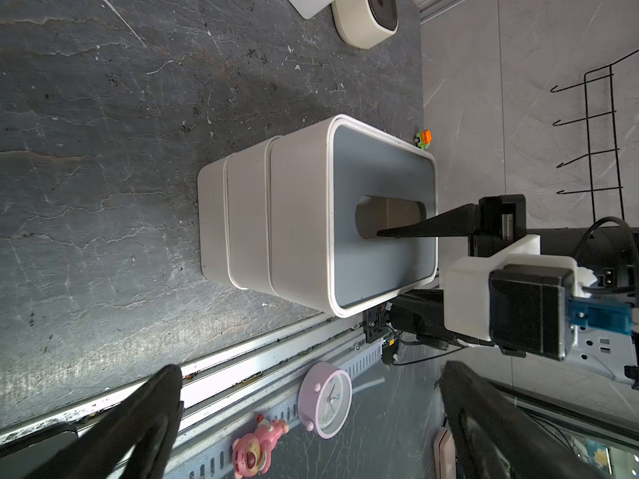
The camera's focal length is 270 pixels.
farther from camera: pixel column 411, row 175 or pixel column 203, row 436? The farther one is pixel column 203, row 436.
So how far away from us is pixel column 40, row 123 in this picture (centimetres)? It's roughly 19.3 cm from the lens.
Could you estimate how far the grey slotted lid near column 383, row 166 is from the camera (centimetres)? Its depth is about 20.8 cm.
